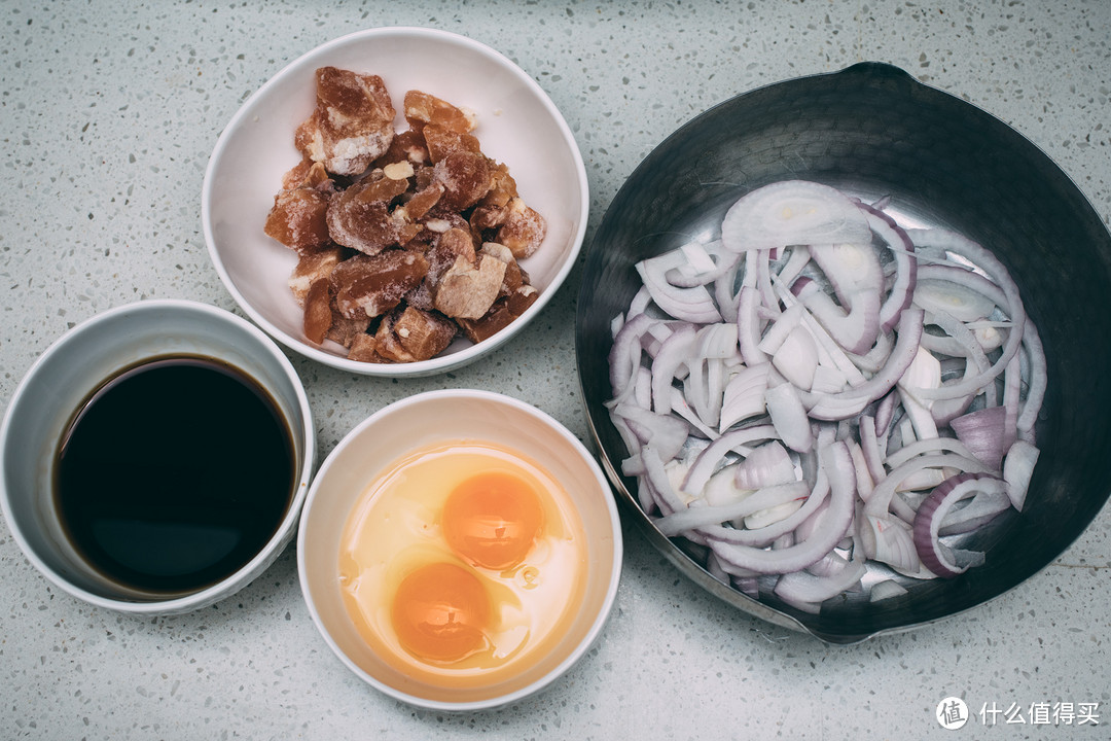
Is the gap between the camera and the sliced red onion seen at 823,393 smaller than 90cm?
Yep.
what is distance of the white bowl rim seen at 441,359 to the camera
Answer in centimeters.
Around 36.7cm.
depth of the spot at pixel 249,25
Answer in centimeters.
I'd say 45.0cm.
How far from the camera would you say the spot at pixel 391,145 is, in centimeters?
Maybe 40.3cm.
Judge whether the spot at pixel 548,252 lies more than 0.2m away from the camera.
Yep.
